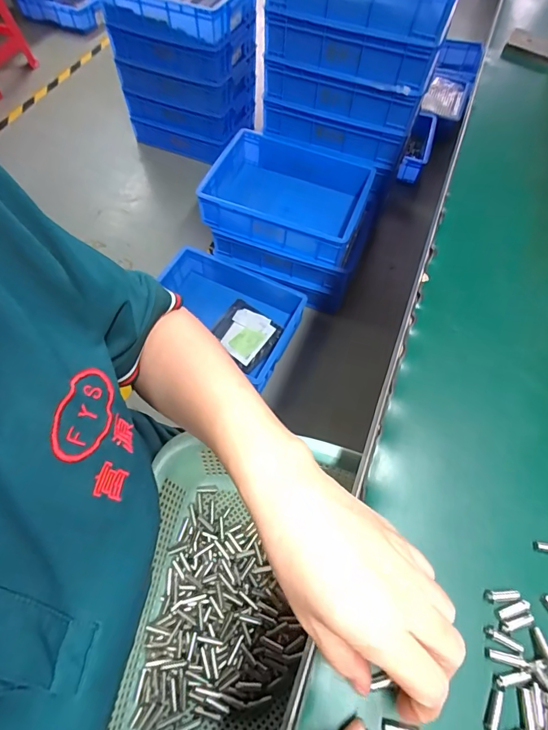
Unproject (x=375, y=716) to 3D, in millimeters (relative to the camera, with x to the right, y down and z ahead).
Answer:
(56, 194, 250)

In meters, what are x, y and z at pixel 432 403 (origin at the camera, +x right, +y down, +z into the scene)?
(0.123, 0.029, 0.328)

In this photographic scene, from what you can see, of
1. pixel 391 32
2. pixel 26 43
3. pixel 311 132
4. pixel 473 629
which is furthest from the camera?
pixel 26 43

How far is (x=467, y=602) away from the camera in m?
0.278

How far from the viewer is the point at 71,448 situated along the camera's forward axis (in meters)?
0.207

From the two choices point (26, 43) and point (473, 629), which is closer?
point (473, 629)

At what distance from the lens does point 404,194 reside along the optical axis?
1.528 metres

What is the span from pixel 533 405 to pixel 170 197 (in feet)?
5.692

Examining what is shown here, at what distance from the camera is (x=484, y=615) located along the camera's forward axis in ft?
0.900

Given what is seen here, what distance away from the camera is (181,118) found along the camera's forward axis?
1388 mm

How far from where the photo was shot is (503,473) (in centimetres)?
31.3

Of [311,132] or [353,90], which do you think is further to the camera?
[311,132]

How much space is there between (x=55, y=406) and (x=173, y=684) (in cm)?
29.0

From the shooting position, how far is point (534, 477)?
312 mm

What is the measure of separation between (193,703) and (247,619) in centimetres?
7.0

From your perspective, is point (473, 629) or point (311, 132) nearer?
point (473, 629)

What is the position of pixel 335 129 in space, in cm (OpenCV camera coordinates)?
(16.1, -61.8, 104.0)

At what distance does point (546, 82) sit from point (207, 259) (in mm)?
883

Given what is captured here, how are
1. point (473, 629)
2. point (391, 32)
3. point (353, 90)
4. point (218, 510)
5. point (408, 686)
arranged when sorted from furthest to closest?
point (353, 90) > point (391, 32) > point (218, 510) > point (473, 629) > point (408, 686)

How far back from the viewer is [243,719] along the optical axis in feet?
1.158

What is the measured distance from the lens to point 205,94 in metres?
1.279

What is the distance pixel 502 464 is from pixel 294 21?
102.1 cm

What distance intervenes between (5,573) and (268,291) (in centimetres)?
107.0
